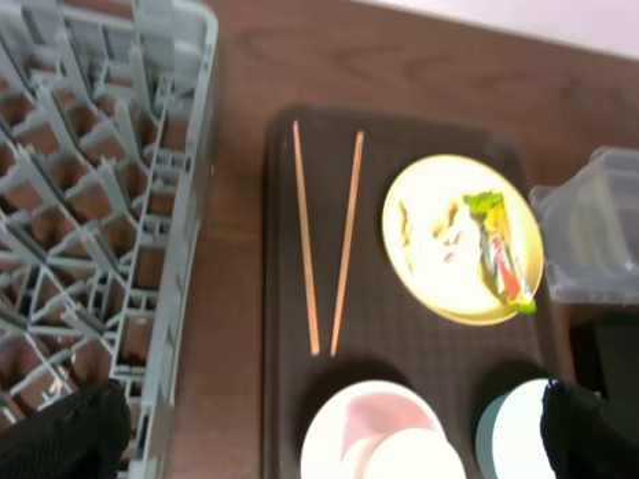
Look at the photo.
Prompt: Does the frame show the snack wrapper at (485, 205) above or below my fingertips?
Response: In the frame, the snack wrapper at (485, 205) is above the fingertips.

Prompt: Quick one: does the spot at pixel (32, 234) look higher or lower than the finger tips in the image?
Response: The spot at pixel (32, 234) is higher in the image.

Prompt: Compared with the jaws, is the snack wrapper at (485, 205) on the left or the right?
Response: Hmm, right.

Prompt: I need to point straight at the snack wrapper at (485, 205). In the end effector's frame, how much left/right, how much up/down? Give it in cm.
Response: It's 16.5 cm to the right and 9.7 cm down.

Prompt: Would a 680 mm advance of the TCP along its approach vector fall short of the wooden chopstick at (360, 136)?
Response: No.

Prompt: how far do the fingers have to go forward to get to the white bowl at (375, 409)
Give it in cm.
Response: 19.5 cm.

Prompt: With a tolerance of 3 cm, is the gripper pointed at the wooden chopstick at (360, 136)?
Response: No.

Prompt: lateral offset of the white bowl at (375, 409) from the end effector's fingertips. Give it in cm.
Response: That's 3.6 cm to the right.

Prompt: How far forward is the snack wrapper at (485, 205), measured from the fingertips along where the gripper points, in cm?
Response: I'd say 37.8 cm.

